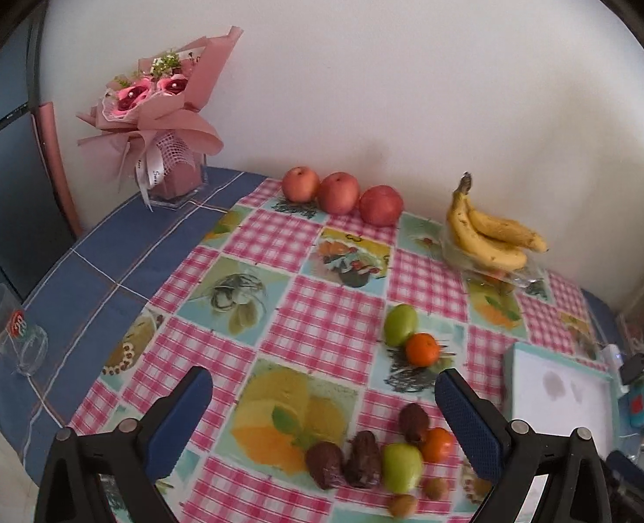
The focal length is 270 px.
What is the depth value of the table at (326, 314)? 12.6 inches
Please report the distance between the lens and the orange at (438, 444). 7.4 inches
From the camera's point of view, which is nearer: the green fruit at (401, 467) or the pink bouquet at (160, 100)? the green fruit
